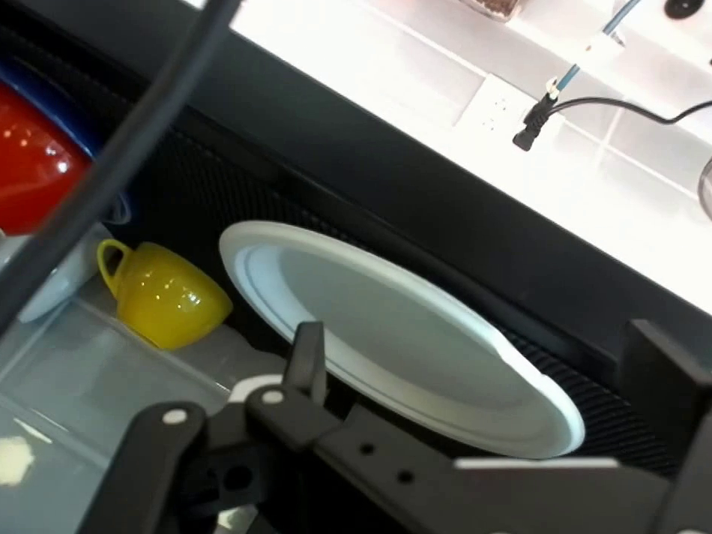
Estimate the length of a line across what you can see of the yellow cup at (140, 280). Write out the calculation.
Actual size ≈ 11.2 cm
Opposite edges: (97, 248), (209, 332)
Apparent size = √((209 - 97)² + (332 - 248)²) = 140 px
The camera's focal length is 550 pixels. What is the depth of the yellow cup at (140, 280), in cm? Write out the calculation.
Depth = focal length × actual size / apparent size = 550 × 11.2 / 140 = 44.0 cm
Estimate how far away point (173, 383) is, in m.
0.515
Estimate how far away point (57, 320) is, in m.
0.516
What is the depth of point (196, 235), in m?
0.368
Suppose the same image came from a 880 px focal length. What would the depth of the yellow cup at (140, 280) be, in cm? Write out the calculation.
Depth = focal length × actual size / apparent size = 880 × 11.2 / 140 = 70.4 cm
